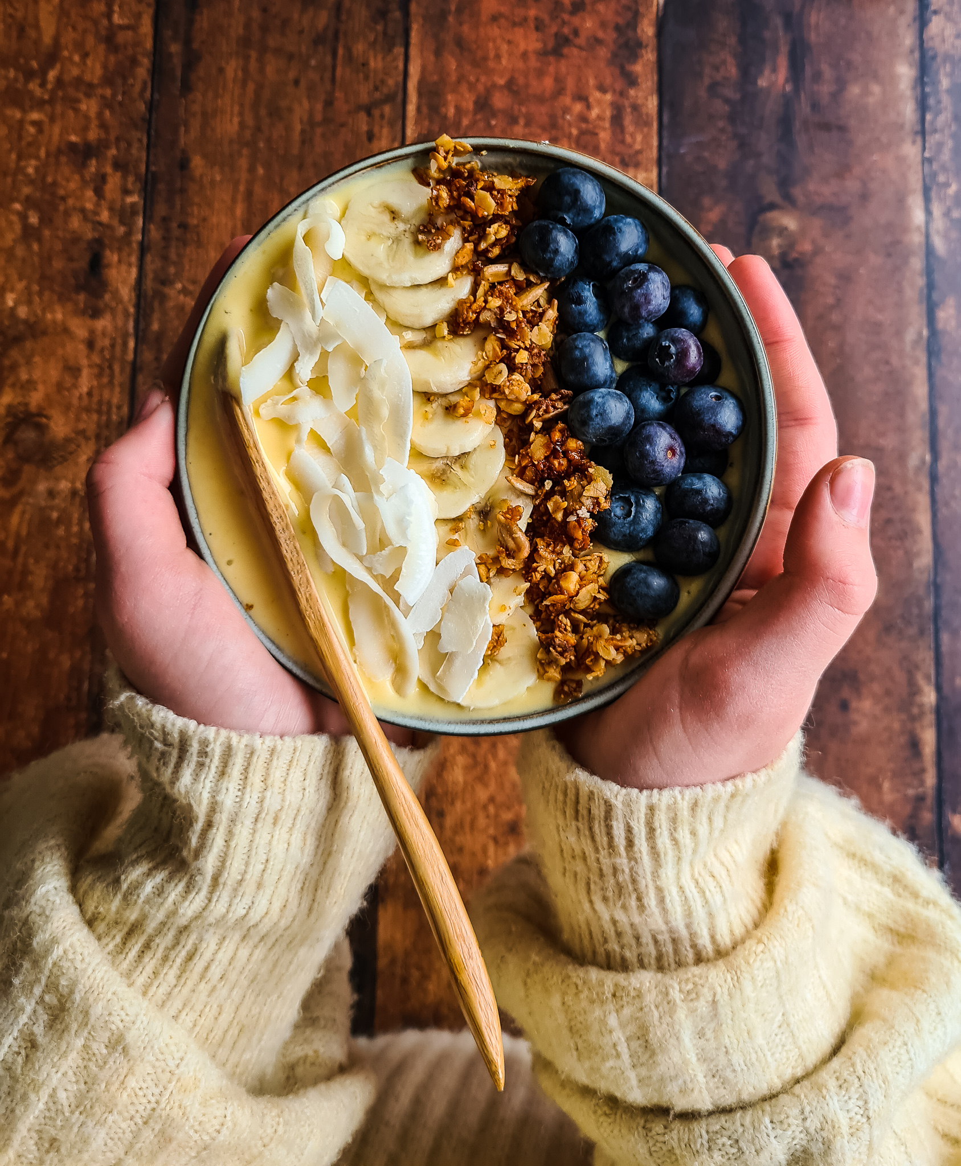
Operator: What length does the wooden spoon have?
Robot: 18.1 cm.
Operator: What length does the shaved coconut at 362,575 have?
Robot: 5.3 cm.
Operator: Give me the width of the shaved coconut at 362,575, please.
Robot: 1.3 cm.
Operator: Before I do anything, I need to know how wide the smoothie bowl at 481,430 is.
Robot: 14.5 cm.
Operator: The banana slice at 395,235: how wide?
Robot: 2.9 cm.
